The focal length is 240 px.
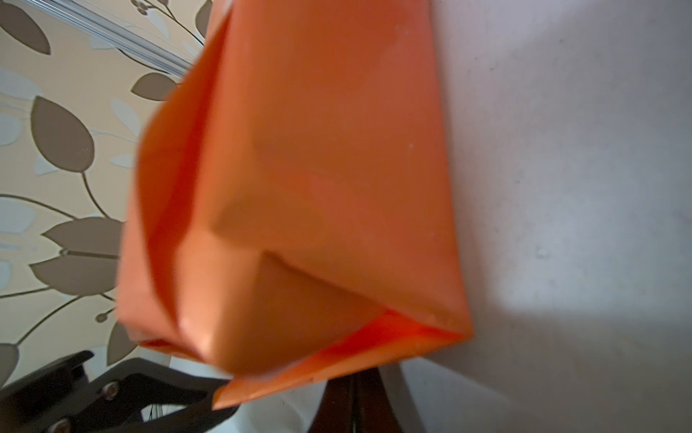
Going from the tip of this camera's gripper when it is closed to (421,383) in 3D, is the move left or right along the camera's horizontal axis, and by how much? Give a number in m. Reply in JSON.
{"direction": "right", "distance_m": 0.024}

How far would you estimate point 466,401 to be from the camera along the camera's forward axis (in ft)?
0.23

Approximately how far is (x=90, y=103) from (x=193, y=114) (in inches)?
30.01

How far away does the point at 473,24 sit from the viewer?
9.0 cm

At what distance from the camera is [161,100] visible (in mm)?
631

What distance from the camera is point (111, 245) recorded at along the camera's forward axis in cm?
53.4

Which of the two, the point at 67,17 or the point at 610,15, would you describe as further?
the point at 67,17

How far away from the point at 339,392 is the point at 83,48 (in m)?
0.87

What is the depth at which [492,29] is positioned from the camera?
84 millimetres

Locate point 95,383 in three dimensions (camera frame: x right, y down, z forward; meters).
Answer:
(-0.139, 0.087, 0.130)

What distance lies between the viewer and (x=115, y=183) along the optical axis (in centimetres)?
55.1

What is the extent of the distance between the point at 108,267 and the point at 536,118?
0.76 meters

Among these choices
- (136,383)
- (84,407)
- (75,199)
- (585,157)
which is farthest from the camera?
(75,199)

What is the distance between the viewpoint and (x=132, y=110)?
23.16 inches

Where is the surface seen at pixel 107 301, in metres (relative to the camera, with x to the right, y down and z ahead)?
(-0.530, 0.182, 0.518)

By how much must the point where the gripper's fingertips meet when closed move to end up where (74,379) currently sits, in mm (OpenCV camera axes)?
(-157, 38, 42)

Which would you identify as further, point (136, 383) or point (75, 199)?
point (75, 199)

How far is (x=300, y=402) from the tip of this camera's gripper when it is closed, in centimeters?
6.4

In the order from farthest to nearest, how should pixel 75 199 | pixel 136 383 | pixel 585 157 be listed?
pixel 75 199 > pixel 136 383 > pixel 585 157

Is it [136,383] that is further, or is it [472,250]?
[136,383]

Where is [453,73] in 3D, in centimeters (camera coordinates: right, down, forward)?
(3.8, -4.9, 9.2)

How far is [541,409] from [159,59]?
0.89 m

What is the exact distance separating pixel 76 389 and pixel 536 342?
0.709 ft

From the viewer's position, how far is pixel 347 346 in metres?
0.08

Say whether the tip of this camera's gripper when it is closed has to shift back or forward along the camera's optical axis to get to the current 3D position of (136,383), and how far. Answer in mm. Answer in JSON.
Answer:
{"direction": "forward", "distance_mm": 44}

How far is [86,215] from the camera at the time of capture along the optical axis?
0.52 metres

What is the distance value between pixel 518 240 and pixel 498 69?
0.05m
